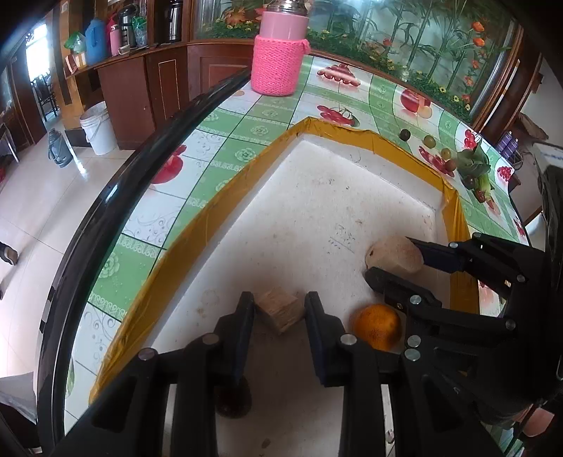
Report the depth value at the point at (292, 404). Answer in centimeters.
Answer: The depth is 9.9 centimeters.
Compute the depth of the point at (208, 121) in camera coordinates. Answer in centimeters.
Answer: Its depth is about 21.7 centimeters.
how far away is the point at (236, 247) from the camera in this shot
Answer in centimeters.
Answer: I'd estimate 14.4 centimeters.
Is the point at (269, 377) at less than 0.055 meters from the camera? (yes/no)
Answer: no
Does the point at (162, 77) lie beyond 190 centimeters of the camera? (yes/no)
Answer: no
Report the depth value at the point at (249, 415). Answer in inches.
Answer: That's 3.6 inches.
